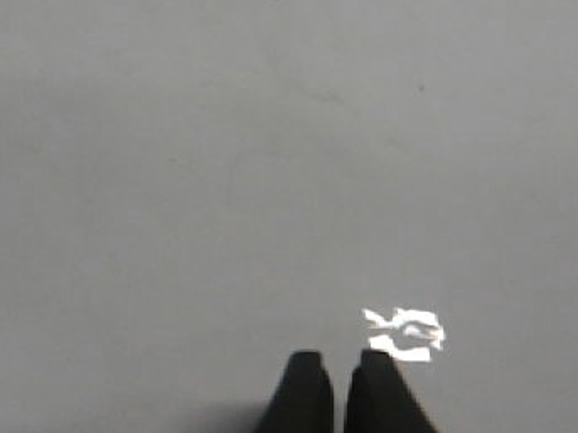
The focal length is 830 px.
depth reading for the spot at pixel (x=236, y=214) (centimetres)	14.8
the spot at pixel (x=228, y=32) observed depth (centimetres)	15.0
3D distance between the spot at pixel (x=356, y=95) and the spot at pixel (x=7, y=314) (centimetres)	7.1
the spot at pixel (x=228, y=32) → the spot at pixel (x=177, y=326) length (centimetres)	5.3
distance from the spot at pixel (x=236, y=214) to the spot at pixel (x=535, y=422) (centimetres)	6.4
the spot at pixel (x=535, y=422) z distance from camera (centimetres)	14.6
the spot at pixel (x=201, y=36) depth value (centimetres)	15.0
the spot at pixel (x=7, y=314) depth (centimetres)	14.8
